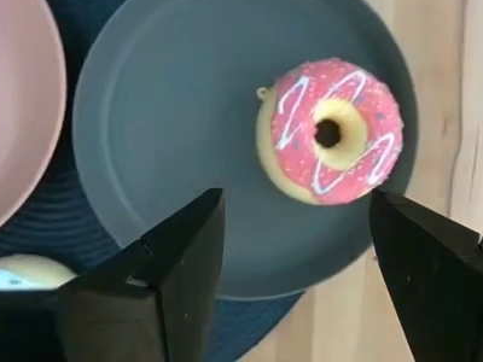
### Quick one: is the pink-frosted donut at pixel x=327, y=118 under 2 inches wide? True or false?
false

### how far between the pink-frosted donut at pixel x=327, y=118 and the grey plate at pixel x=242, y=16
3.2 inches

